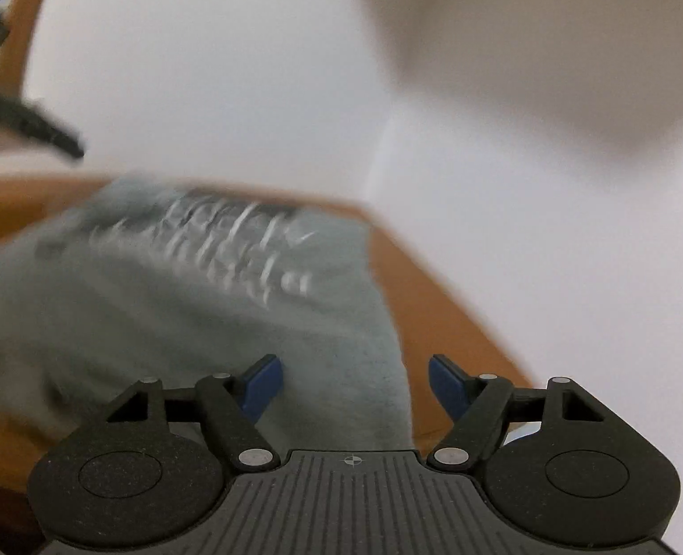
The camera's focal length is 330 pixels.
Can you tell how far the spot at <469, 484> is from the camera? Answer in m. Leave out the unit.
0.047
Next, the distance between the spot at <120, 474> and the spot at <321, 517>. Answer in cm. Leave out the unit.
3.8
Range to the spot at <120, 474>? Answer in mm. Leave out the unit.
44
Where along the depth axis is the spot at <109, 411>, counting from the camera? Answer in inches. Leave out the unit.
2.6
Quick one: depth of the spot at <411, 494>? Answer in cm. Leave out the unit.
4.6
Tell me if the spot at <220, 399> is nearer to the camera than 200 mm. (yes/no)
Yes
